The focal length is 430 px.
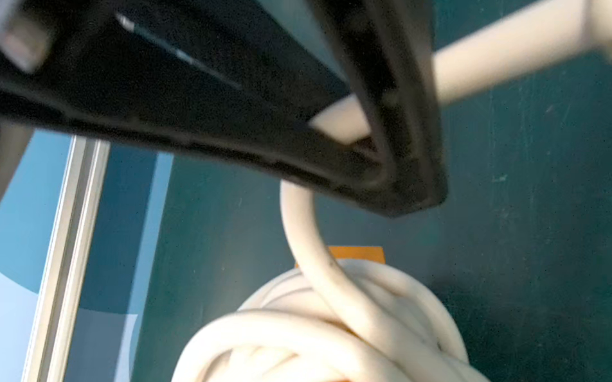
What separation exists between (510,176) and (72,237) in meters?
0.376

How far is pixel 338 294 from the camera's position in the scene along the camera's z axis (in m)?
0.096

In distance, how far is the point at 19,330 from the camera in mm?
404

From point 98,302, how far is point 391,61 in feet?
1.451

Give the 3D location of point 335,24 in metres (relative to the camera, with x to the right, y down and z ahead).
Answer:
(0.004, -0.021, 0.067)

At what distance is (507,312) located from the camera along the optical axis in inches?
5.02

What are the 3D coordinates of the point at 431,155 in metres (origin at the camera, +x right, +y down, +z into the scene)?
(0.023, -0.006, 0.082)

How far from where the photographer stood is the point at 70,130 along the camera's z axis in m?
0.071

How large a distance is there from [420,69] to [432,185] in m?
0.025

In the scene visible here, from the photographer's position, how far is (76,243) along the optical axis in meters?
0.398

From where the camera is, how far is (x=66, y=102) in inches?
2.63

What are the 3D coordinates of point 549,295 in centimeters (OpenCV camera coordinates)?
(7.2, 2.9, 11.9)

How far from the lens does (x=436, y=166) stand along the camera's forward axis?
0.084 meters

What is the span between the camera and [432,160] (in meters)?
0.083

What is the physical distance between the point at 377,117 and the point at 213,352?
0.061 metres

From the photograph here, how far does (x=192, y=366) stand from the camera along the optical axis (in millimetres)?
100
